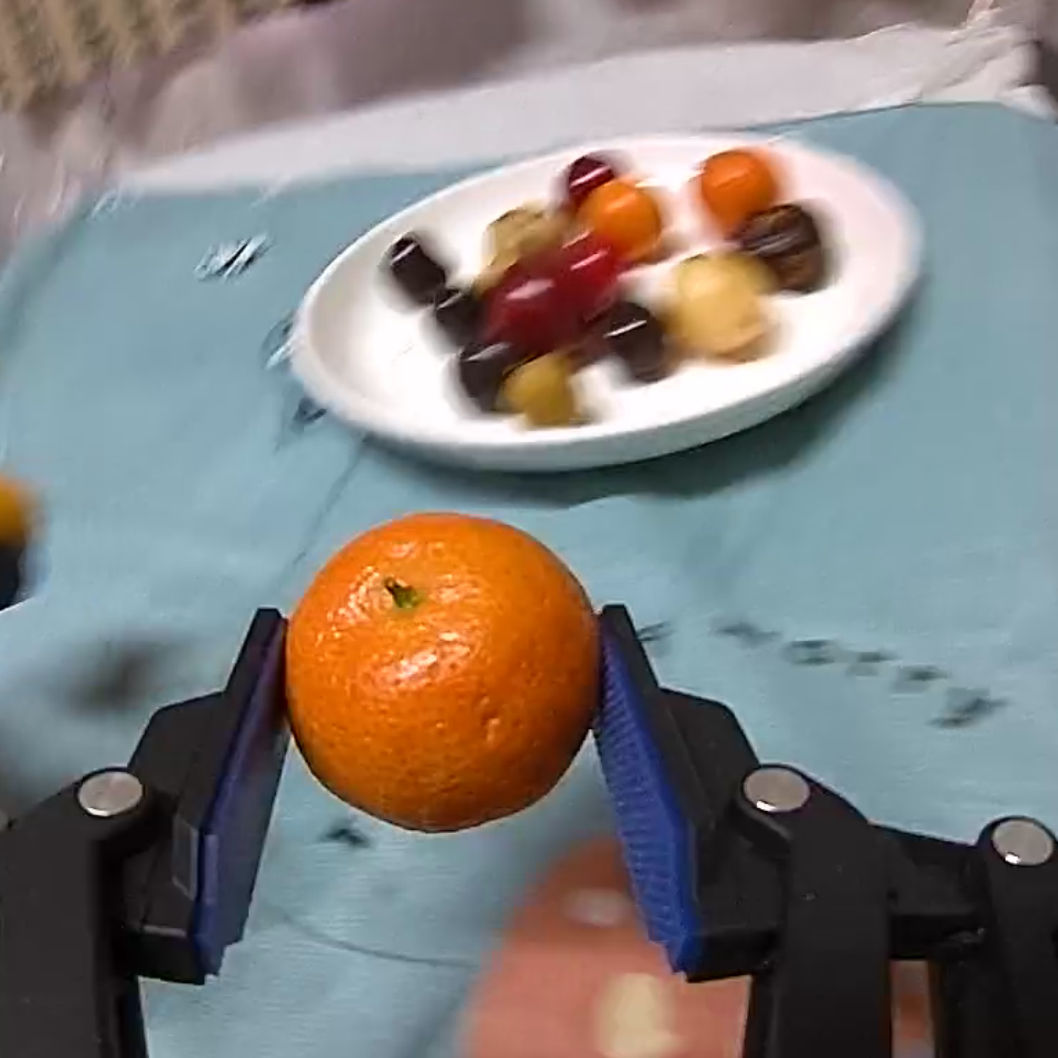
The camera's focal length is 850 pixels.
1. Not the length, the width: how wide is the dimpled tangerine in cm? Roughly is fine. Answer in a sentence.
The true width of the dimpled tangerine is 4 cm.
